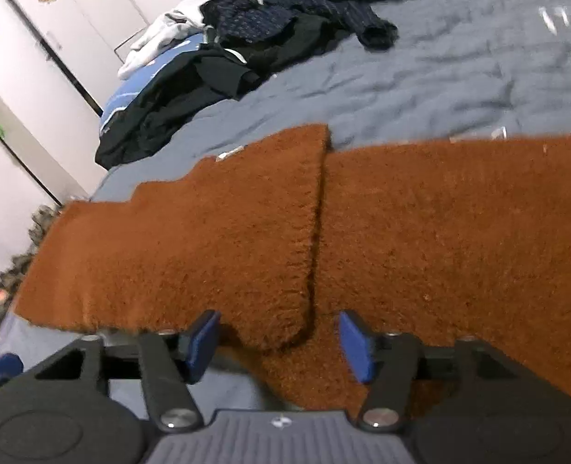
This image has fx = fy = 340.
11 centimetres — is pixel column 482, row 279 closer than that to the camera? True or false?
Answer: False.
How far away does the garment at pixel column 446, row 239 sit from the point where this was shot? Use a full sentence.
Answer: The garment at pixel column 446, row 239 sits 15.9 centimetres from the camera.
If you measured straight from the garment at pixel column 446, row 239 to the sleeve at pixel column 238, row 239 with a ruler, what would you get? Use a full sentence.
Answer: The direct distance between the garment at pixel column 446, row 239 and the sleeve at pixel column 238, row 239 works out to 12.2 centimetres.
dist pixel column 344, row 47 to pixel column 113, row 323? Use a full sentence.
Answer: The real-world distance between pixel column 344, row 47 and pixel column 113, row 323 is approximately 41.7 centimetres.
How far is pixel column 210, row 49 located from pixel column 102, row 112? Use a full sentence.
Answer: The direct distance between pixel column 210, row 49 and pixel column 102, row 112 works out to 150.8 centimetres.
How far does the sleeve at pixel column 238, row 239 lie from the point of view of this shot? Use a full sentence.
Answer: The range from the camera to the sleeve at pixel column 238, row 239 is 21.4 centimetres.
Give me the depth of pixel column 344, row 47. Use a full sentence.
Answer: The camera sees pixel column 344, row 47 at a depth of 40.9 centimetres.
